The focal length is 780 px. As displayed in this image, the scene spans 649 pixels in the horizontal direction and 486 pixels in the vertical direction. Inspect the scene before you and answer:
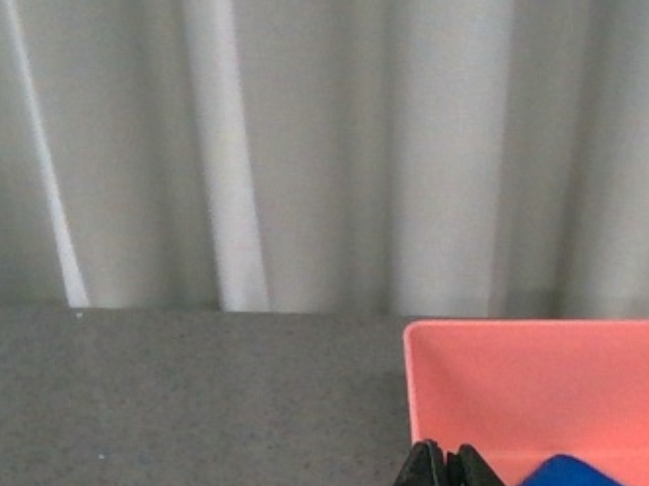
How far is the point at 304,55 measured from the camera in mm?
590

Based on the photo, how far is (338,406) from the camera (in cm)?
57.2

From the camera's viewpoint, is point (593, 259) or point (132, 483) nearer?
point (132, 483)

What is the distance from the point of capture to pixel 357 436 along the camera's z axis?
0.542 m

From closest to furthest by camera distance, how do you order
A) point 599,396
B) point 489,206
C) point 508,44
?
point 599,396 → point 508,44 → point 489,206

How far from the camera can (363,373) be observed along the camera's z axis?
60.5 cm

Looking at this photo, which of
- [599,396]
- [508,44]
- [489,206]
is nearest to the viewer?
[599,396]

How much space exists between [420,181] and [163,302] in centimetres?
27.0

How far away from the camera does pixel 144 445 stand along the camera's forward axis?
1.771 ft

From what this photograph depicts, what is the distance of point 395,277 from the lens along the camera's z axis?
0.699 metres

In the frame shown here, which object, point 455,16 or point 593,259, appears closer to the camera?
point 455,16

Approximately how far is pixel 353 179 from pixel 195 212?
0.475 feet

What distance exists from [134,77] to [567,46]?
1.108 feet

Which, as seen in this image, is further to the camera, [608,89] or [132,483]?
[608,89]

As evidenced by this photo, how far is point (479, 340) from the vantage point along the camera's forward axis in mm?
483

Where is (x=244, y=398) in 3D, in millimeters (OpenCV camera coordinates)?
(-60, 117, 583)

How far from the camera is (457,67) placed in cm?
57.6

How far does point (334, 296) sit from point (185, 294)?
0.143m

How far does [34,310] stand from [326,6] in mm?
370

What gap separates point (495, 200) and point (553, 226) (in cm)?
8.7

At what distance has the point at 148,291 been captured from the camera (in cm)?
72.1

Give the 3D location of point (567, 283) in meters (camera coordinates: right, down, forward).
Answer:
(0.221, 0.037, 0.697)

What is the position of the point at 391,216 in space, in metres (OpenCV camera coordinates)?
(0.058, -0.022, 0.672)
